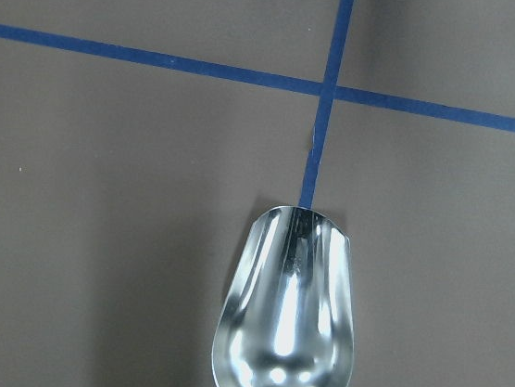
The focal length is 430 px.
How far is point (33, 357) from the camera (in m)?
0.34
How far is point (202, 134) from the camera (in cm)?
32.3
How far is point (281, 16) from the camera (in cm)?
31.6
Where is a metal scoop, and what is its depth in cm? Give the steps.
Pixel: (283, 335)
Edges: (225, 300), (350, 300)
Size in the image = 350 - 225 = 125 px
Physical size: about 9.0 cm
Distance = focal length * physical size / size in the image = 430 * 9.0 / 125 = 31.0 cm
